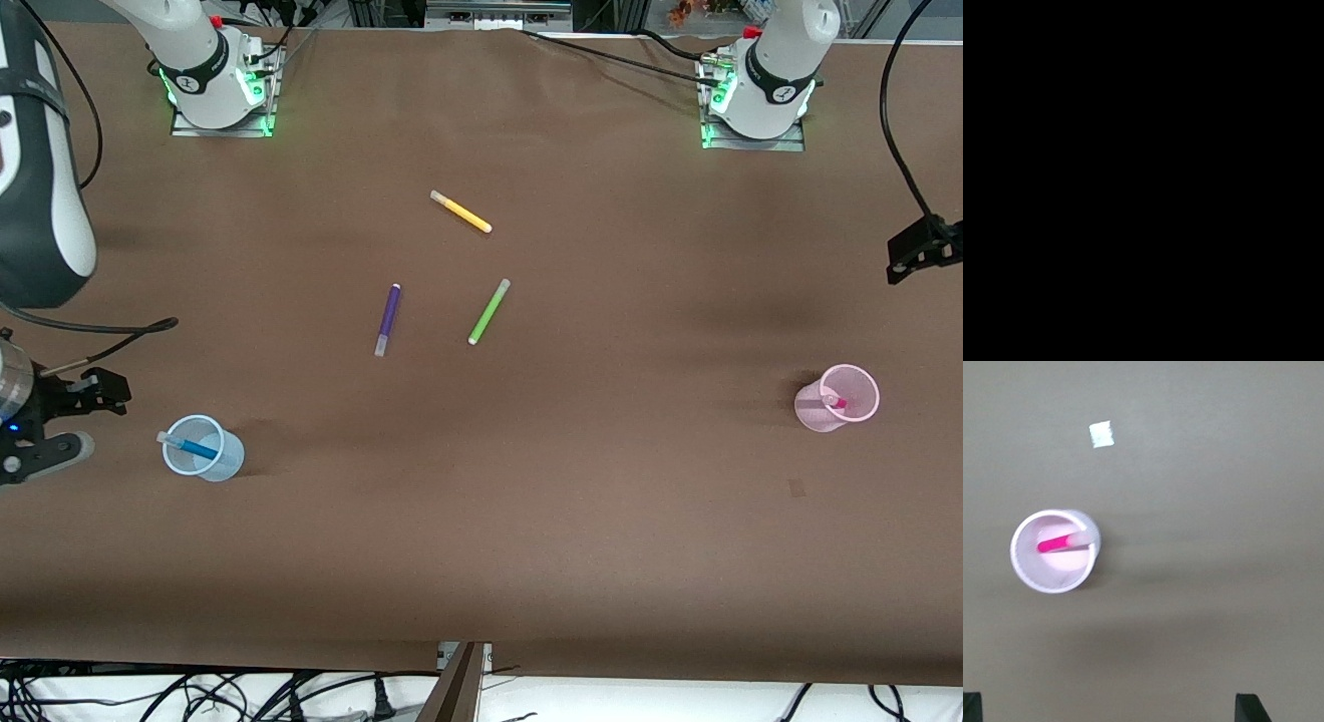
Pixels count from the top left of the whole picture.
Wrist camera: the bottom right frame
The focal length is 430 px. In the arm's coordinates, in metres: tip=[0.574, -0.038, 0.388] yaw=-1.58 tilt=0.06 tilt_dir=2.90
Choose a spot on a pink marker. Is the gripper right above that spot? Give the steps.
Pink marker: at (1058, 542)
Spot straight below the gripper: (1134, 544)
Offset right in the picture ≈ -0.091 m
Offset up in the picture ≈ 0.007 m
Picture right, in the arm's axes = (cos(yaw), sin(yaw)) = (cos(-1.58), sin(-1.58)) = (-0.009, -1.000)
Picture up, in the arm's axes = (-sin(yaw), cos(yaw)) = (1.000, -0.009)
Move = offset right · picture right + offset up · picture up = -0.091 · (-0.009, -1.000) + 0.007 · (1.000, -0.009) = (0.008, 0.091) m
New position = tip + move = (0.574, -0.038) + (0.008, 0.091) = (0.582, 0.053) m
Distance to move = √(0.008² + 0.091²) = 0.091 m
Lined up (within 0.02 m)? 0.091 ≥ 0.02, so no
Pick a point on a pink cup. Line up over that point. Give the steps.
Pink cup: at (1046, 577)
Spot straight below the gripper: (1134, 544)
Offset right in the picture ≈ -0.106 m
Offset up in the picture ≈ -0.034 m
Picture right, in the arm's axes = (cos(yaw), sin(yaw)) = (cos(-1.58), sin(-1.58)) = (-0.009, -1.000)
Picture up, in the arm's axes = (-sin(yaw), cos(yaw)) = (1.000, -0.009)
Move = offset right · picture right + offset up · picture up = -0.106 · (-0.009, -1.000) + (-0.034) · (1.000, -0.009) = (-0.033, 0.106) m
New position = tip + move = (0.574, -0.038) + (-0.033, 0.106) = (0.541, 0.068) m
Distance to move = √((-0.033)² + 0.106²) = 0.111 m
Already lined up (within 0.02 m)? 0.111 ≥ 0.02, so no
